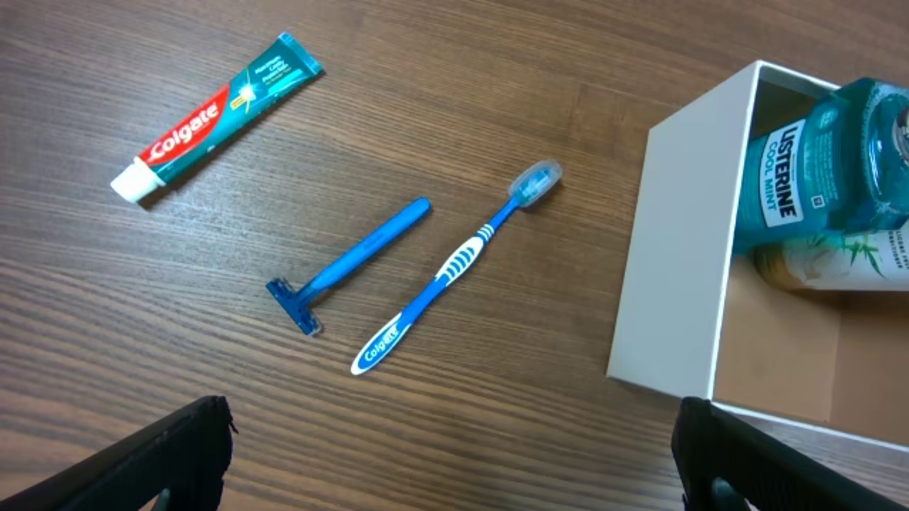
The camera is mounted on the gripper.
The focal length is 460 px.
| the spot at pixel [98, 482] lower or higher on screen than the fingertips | Lower. |
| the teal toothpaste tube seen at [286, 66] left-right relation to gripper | Left. |
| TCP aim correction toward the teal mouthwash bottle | Right 17.0 centimeters / up 1.2 centimeters. |
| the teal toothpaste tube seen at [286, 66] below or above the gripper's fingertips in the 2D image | Above. |
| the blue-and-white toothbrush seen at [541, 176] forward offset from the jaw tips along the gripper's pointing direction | 22.6 centimeters. |
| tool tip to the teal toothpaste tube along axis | 24.8 centimeters. |
